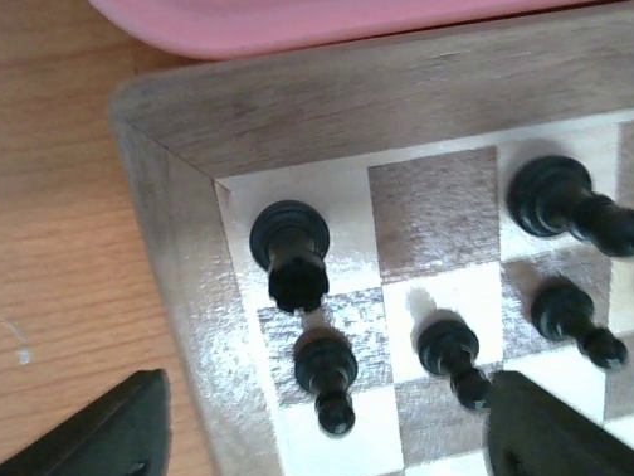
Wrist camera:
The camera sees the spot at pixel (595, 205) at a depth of 9.4 centimeters.
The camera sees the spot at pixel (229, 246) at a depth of 11.2 centimeters.
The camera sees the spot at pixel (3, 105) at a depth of 11.8 centimeters.
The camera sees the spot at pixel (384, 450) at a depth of 13.8 centimeters.
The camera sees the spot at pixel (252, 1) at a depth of 11.3 centimeters.
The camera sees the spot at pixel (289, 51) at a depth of 10.1 centimeters.
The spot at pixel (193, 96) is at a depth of 10.0 centimeters.
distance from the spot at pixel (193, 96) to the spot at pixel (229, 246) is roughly 3.3 centimeters
